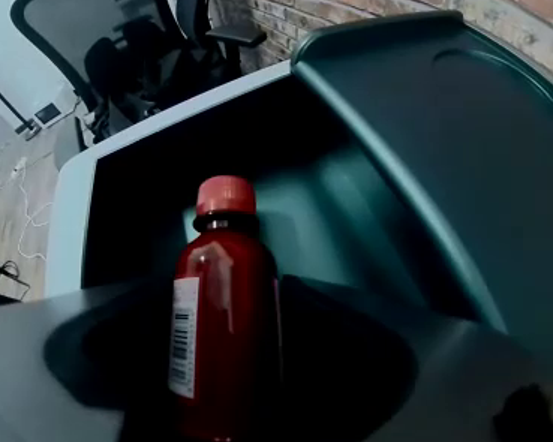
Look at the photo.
Along the viewing direction, how far away is the small red bottle at [225, 307]?
A: 0.083 m
B: 0.127 m
Answer: A
How far off is pixel [242, 237] from whoever took this picture?
A: 0.021 m
B: 0.010 m
C: 0.098 m
D: 0.045 m
Answer: C
Need to know how much deeper pixel [33, 240] is than pixel [209, 247].
A: 0.597 m
B: 0.932 m
Answer: B
From where this photo was taken, how far away is pixel [183, 18]?
A: 0.755 m
B: 0.347 m
C: 0.159 m
Answer: A
